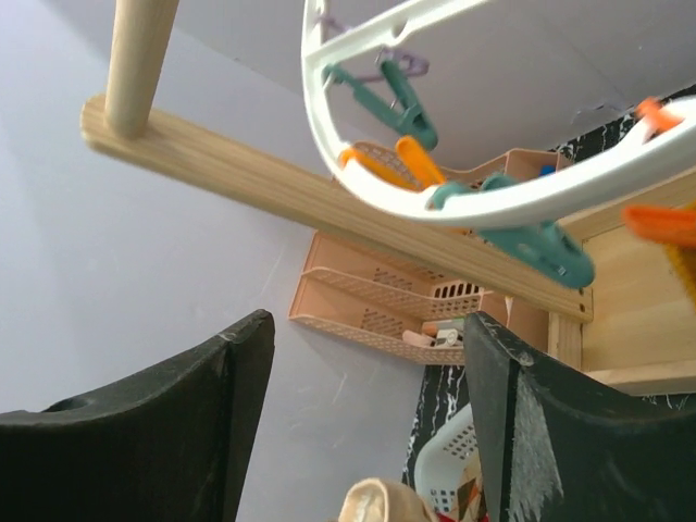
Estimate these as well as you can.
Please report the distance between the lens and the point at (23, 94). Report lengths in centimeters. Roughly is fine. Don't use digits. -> Sixty-nine centimetres
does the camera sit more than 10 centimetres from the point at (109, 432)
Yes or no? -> No
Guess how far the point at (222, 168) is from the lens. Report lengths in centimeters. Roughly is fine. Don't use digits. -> Thirty-nine centimetres
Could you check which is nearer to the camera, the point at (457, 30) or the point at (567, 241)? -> The point at (567, 241)
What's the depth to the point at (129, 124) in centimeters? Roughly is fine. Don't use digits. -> Thirty-five centimetres
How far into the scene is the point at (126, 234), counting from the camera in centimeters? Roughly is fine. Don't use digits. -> Seventy-two centimetres
